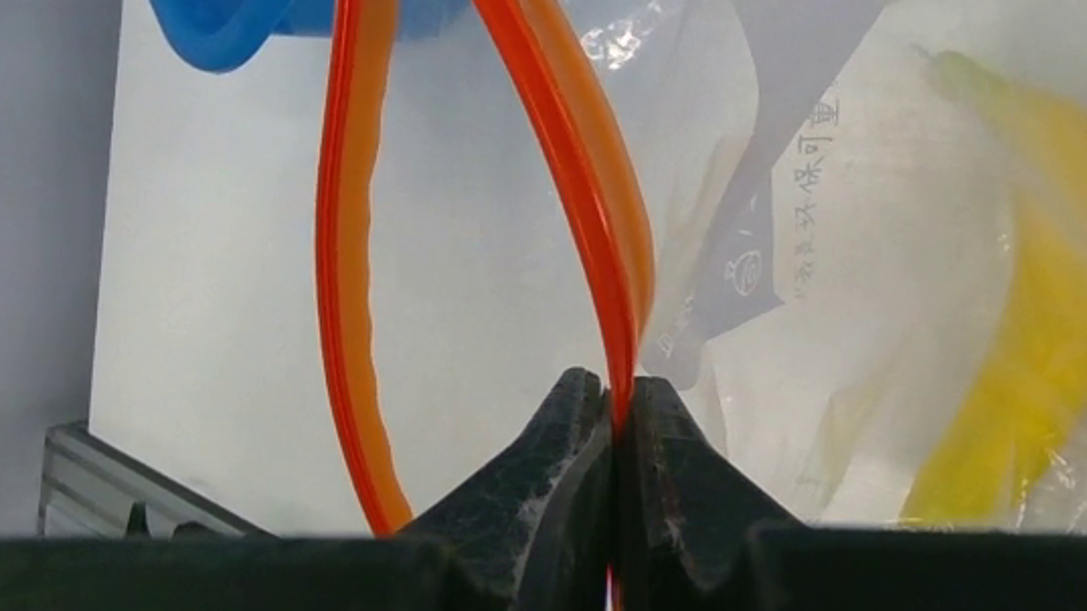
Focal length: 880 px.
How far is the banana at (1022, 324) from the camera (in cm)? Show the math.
Physical size ≈ 15.1 cm
Edge pixels: (1009, 508), (1040, 92)
Apparent size = √((1040 - 1009)² + (508 - 92)²) = 417 px
Distance from the camera = focal length × physical size / apparent size = 880 × 15.1 / 417 = 31.9 cm
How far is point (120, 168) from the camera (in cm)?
62.7
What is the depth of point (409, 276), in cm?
47.8
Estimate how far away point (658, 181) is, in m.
0.381
